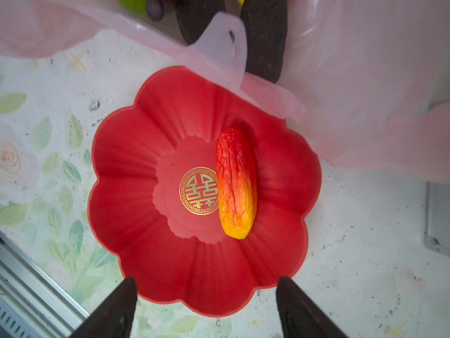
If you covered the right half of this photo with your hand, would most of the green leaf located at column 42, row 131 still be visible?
Yes.
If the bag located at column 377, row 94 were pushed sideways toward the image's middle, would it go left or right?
Left.
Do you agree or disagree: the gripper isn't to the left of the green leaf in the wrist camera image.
Agree.
